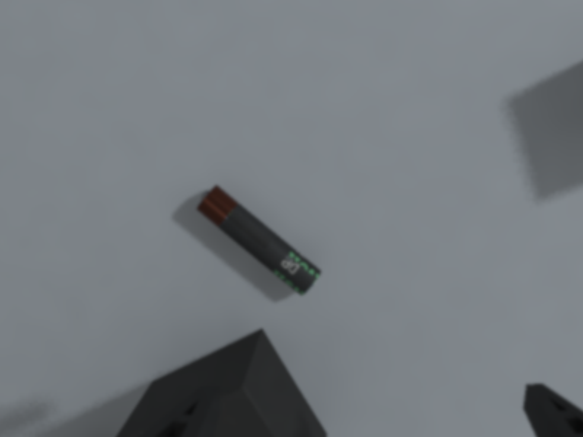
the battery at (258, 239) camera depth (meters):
0.197
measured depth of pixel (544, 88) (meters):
0.191
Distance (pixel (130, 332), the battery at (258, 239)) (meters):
0.061
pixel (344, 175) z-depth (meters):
0.201
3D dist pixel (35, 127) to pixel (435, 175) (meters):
0.136
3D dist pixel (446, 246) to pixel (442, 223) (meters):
0.008
